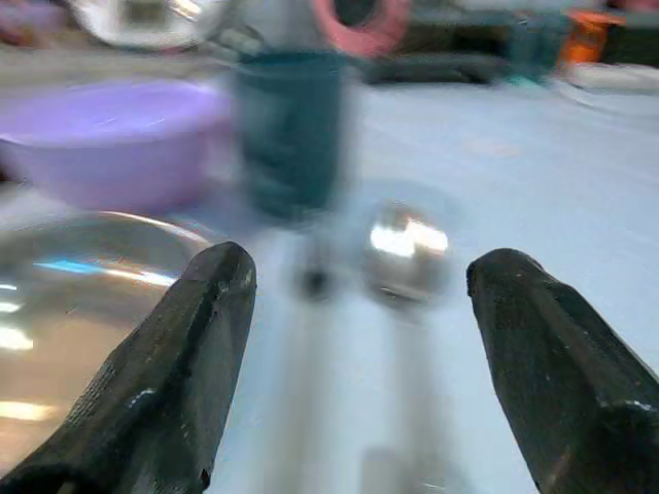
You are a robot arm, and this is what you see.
> What's the z-distance of the surface at [547, 460] from the camera, in millimeters? Tell me briefly.
The camera is separated from the surface at [547, 460] by 69 millimetres.
> What's the z-distance of the surface at [347, 294] from the camera, in millimeters? Tell me briefly.
The camera is separated from the surface at [347, 294] by 201 millimetres.
> What's the z-distance of the surface at [349, 326] from the camera, in millimeters? Tell me briefly.
The camera is separated from the surface at [349, 326] by 185 millimetres.
> What's the z-distance of the surface at [130, 339] from the camera, in millimeters? Tell me briefly.
The camera is separated from the surface at [130, 339] by 64 millimetres.
